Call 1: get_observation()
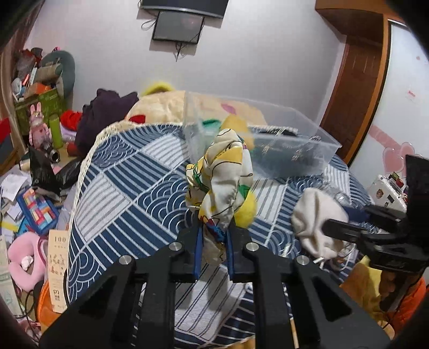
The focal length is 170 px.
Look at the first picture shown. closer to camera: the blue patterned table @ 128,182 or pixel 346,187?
The blue patterned table @ 128,182
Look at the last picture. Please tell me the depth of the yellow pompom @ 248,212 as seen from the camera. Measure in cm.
About 14.3 cm
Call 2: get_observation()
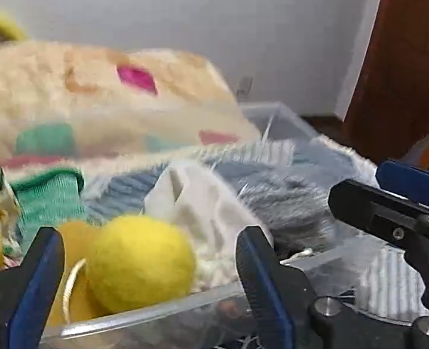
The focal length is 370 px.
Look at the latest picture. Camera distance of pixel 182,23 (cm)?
About 158.5 cm
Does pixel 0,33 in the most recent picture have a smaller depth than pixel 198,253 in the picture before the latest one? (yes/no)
No
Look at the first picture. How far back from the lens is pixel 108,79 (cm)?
About 108.8 cm
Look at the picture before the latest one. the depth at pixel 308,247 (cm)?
About 13.8 cm
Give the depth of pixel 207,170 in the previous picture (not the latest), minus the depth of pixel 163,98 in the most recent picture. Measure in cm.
-63.5 cm
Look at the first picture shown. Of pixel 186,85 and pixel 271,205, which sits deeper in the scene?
Pixel 186,85
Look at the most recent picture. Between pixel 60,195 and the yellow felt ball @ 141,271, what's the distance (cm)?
About 11.6 cm
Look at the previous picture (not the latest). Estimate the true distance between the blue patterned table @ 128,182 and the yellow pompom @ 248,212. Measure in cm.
About 14.8 cm
